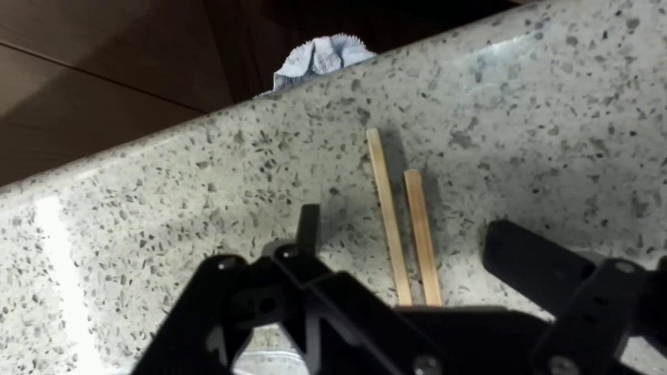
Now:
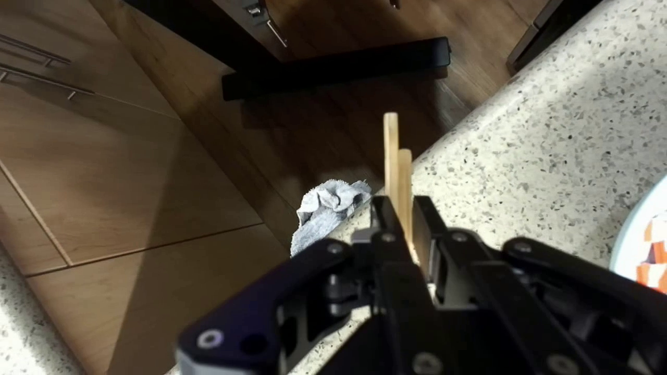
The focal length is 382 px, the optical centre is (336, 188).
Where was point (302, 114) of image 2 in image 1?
[329, 27]
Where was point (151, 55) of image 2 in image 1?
out of view
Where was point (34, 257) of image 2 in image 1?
out of view
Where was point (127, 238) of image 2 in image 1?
[50, 40]
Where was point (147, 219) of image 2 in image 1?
[92, 37]
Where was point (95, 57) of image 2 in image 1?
out of view
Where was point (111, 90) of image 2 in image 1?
out of view
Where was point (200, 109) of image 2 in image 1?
out of view
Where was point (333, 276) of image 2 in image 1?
on the gripper
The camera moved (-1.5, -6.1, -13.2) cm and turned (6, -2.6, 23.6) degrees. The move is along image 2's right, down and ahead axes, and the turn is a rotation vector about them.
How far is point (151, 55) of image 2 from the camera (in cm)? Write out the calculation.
Same point in image 1: out of view, so can't triangulate
Estimated depth ≈ 128.9 cm
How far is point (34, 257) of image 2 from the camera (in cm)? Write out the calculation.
Same point in image 1: out of view, so can't triangulate
Estimated depth ≈ 44.7 cm
